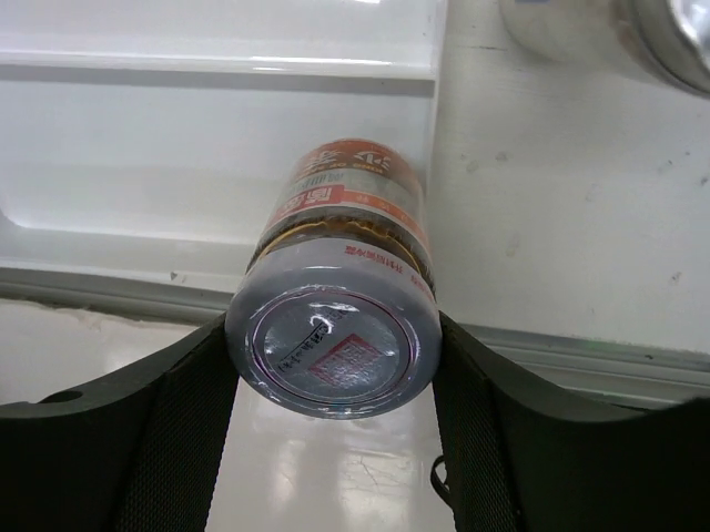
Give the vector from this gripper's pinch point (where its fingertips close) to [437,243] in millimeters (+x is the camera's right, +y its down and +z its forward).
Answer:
(54, -34, 102)

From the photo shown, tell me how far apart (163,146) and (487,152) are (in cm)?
17.5

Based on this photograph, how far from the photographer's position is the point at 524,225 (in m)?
0.239

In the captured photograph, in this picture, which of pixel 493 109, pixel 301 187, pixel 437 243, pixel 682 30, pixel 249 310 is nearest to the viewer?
pixel 682 30

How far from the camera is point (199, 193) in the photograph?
250mm

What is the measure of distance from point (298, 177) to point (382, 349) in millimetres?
73

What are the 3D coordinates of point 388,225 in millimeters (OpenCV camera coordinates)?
(10, -14, 125)

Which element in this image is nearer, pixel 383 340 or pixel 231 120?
pixel 383 340

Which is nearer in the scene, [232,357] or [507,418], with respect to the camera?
[507,418]

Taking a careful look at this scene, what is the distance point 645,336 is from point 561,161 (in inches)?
5.04

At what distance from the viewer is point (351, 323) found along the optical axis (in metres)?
0.113

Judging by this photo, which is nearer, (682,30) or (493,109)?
(682,30)

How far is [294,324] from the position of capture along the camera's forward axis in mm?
114

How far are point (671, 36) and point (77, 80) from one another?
0.259 meters

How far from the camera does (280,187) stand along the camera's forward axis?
242mm

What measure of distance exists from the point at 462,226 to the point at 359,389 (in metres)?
0.144

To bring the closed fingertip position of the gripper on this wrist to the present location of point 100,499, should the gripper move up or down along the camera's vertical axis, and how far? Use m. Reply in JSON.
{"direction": "down", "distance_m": 0.019}

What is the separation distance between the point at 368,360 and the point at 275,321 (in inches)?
1.09

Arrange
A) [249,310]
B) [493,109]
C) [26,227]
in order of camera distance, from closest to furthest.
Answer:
[249,310], [493,109], [26,227]

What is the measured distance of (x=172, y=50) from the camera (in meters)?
0.211

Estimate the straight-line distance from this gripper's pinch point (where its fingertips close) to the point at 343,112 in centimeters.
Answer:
11.9

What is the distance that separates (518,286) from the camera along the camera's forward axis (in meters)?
0.258

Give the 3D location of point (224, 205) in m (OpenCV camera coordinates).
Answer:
(-0.076, -0.039, 0.252)

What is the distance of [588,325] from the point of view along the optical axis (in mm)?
265

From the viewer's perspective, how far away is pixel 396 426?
0.321 m

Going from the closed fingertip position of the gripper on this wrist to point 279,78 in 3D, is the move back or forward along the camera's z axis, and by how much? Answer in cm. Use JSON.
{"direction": "forward", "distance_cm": 6.3}

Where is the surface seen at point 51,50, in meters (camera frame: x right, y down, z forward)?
(-0.154, -0.113, 0.218)
